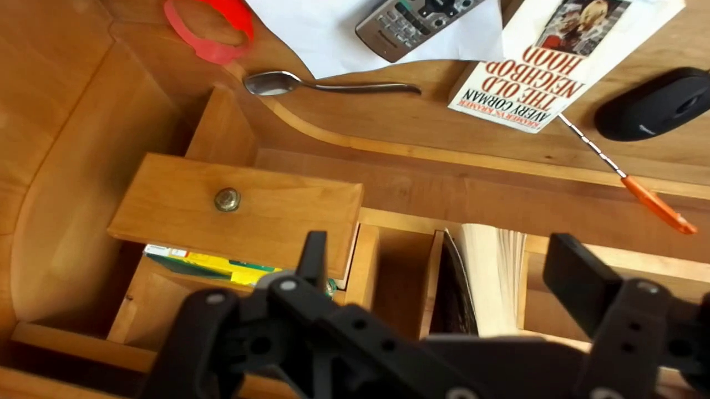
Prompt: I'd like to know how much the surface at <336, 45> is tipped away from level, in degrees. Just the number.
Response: 5

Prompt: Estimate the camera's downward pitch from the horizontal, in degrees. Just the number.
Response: 24

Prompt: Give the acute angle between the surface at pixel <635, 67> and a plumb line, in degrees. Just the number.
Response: 90

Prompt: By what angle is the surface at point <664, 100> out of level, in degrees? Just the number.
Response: 28

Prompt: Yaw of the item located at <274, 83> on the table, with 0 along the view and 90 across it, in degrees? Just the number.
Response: 81

